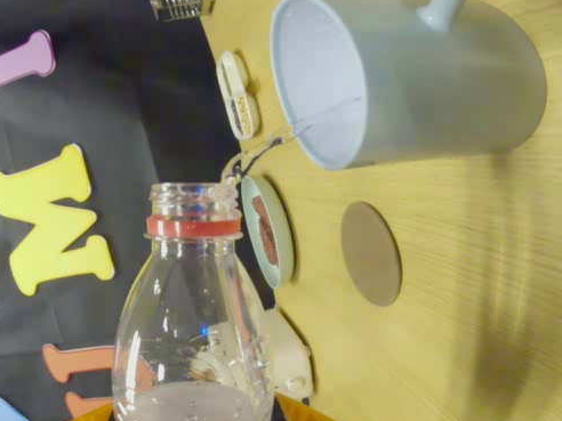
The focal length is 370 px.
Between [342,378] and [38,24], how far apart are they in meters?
1.152

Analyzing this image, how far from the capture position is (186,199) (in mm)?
106

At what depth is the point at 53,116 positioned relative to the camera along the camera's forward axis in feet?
2.510

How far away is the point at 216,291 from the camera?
10.5 cm

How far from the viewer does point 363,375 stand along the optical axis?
1.330 ft

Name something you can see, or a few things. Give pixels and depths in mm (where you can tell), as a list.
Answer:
- small round dish (266, 231): 609 mm
- wooden table (543, 312)
- round brown coaster (369, 252): 358 mm
- clear plastic bottle (193, 367)
- pale blue cup (406, 89): 119 mm

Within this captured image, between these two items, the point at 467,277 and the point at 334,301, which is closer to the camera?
the point at 467,277

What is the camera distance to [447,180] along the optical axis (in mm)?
244

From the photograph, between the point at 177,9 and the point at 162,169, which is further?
the point at 162,169

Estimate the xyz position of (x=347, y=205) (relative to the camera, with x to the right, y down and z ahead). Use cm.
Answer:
(7.0, -0.7, 38.8)

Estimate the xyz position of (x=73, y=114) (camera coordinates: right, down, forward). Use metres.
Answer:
(-0.474, -0.281, 0.772)

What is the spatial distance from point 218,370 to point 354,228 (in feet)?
0.985

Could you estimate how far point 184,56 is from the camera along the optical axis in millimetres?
807

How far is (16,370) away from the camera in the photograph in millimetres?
776

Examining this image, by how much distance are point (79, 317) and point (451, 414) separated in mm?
856

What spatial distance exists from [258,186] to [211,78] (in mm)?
396

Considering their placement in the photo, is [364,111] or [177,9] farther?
[177,9]

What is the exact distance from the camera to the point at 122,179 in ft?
2.597
